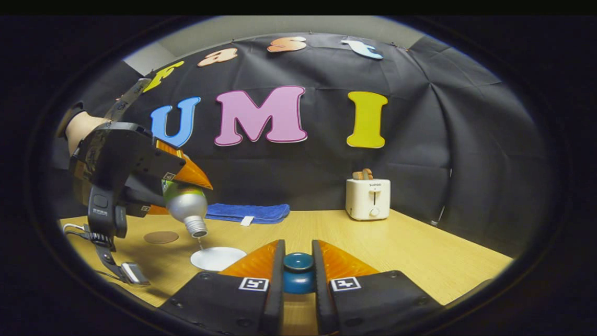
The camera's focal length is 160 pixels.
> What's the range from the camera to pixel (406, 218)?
Roughly 0.413 metres
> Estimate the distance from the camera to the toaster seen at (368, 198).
Roughly 0.421 metres
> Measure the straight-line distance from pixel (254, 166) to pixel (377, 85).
Roughly 0.655 metres
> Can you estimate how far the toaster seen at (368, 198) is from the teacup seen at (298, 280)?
Roughly 0.396 metres
